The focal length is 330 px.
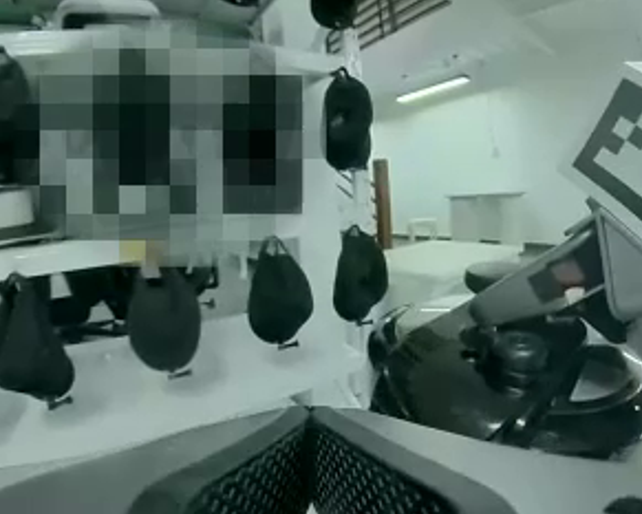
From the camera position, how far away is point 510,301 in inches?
7.78

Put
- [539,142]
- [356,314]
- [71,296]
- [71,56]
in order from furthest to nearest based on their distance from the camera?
[539,142], [71,296], [356,314], [71,56]

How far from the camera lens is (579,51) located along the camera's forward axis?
2.852m

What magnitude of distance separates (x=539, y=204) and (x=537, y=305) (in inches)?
166.33

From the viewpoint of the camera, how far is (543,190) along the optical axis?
349.8cm

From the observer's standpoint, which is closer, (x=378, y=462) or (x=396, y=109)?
(x=378, y=462)

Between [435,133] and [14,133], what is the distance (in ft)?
16.034

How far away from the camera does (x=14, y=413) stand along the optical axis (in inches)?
22.83

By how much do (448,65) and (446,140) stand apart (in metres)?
1.026

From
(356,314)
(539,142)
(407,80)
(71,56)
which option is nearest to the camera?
(71,56)

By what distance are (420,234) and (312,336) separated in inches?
160.48

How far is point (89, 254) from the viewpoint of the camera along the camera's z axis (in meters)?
0.550

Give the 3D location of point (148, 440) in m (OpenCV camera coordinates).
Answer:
(-0.377, 0.412, 0.641)

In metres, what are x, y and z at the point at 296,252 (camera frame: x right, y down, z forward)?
(-0.097, -0.017, 1.325)

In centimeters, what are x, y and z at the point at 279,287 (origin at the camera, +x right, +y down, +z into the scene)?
(-8.9, 6.7, 70.8)

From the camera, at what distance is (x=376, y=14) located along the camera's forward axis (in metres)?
3.798

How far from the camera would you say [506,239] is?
386.6cm

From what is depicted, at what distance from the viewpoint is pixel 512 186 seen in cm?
379.4

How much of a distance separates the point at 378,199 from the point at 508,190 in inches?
65.44

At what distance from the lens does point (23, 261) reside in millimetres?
479

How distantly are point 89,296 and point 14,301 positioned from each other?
135.7 centimetres

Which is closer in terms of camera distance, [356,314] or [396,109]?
[356,314]

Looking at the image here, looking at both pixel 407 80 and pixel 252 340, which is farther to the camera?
pixel 407 80
